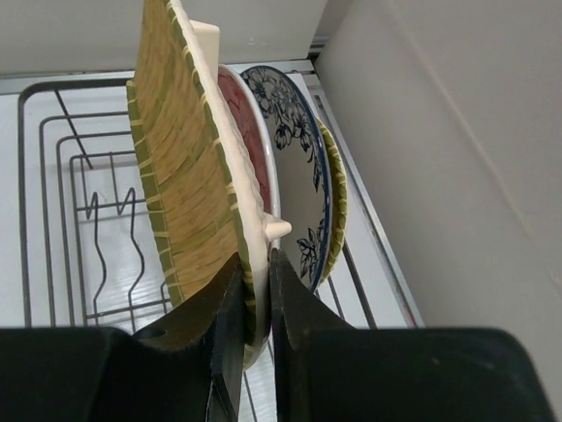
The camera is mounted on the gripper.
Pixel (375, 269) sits 47.5 cm from the camera.
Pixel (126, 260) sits 39.2 cm from the camera.
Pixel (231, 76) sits 26.0 cm from the camera.
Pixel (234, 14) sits 49.6 cm from the camera.
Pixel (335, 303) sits 44.0 cm from the camera.
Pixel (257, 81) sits 31.7 cm from the camera.
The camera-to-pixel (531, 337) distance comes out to 37.9 cm.
